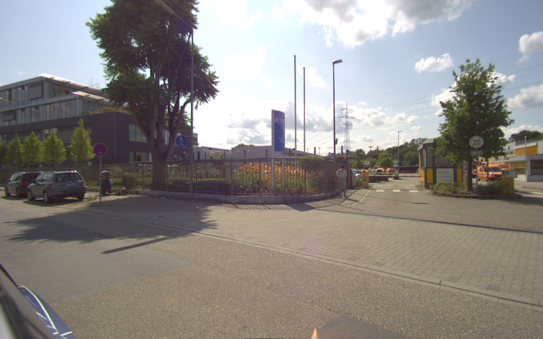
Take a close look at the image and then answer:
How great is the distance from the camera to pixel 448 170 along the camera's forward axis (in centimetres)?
1858

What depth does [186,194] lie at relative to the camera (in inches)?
570

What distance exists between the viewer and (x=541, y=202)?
38.3 ft

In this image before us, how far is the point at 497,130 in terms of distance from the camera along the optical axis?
13736 mm

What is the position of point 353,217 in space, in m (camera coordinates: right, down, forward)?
(2.74, 1.53, 8.94)

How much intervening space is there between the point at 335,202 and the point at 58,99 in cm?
4806

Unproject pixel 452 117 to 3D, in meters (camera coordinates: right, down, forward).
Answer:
(9.32, -2.48, 14.23)

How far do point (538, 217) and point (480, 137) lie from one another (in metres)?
7.13

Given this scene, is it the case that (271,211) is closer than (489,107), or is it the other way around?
(271,211)

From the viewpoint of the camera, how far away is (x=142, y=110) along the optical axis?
19198 mm

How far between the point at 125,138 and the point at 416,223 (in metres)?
39.7

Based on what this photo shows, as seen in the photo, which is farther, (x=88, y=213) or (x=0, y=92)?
(x=0, y=92)

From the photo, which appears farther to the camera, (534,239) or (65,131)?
(65,131)

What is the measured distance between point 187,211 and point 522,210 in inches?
469

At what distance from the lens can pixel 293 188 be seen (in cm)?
1402

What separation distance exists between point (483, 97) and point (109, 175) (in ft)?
69.6

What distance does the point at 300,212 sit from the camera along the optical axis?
1031 centimetres

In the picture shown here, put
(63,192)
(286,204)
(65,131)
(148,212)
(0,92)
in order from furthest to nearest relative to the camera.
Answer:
(0,92)
(65,131)
(63,192)
(286,204)
(148,212)

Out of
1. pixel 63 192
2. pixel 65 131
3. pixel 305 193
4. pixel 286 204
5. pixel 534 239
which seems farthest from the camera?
pixel 65 131

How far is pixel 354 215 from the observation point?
939 cm

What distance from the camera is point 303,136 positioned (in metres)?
18.2

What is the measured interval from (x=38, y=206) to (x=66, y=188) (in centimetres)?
162

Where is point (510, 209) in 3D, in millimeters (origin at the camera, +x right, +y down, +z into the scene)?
(8713, 1415, 10122)
